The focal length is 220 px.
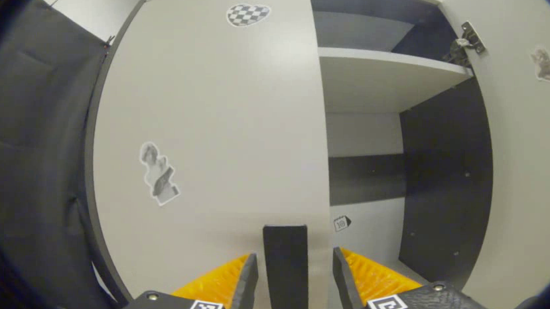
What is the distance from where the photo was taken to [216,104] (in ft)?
0.604

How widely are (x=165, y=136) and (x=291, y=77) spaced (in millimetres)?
135

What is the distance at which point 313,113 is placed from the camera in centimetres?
18.4

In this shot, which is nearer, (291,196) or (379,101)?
(291,196)

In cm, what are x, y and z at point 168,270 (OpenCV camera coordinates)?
(-11.8, 14.5, 17.7)

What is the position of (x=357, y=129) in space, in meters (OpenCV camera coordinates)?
(0.178, -0.061, 0.433)

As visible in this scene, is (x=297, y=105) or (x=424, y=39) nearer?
(x=297, y=105)

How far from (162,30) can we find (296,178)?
251 millimetres

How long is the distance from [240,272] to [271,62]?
0.659 feet

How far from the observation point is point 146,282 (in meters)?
0.177

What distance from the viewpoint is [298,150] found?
0.598 feet

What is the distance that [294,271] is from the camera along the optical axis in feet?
0.426

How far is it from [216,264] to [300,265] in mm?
96

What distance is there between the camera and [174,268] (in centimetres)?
17.8

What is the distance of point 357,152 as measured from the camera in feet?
1.417

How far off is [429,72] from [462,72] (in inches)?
2.43

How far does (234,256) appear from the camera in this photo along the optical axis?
178 mm

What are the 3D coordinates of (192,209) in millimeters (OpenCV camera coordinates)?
(-76, 58, 180)

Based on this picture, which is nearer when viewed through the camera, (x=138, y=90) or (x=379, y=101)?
(x=138, y=90)

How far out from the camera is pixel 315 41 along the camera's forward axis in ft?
0.615

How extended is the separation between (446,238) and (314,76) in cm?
39.2
